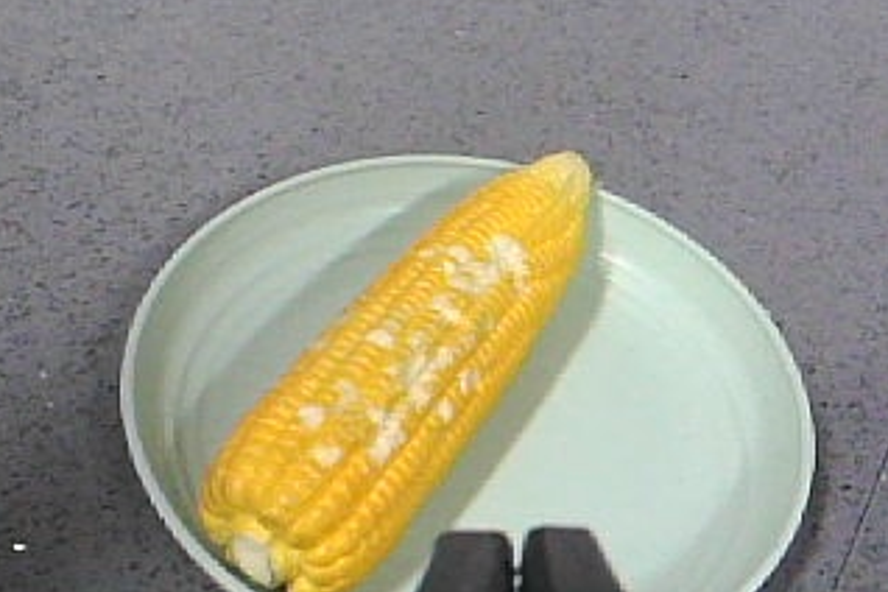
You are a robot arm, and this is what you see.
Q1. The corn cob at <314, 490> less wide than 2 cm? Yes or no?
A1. no

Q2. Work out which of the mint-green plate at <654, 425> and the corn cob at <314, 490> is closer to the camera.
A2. the corn cob

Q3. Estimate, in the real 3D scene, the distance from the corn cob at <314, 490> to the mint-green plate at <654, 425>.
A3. 12.8 cm

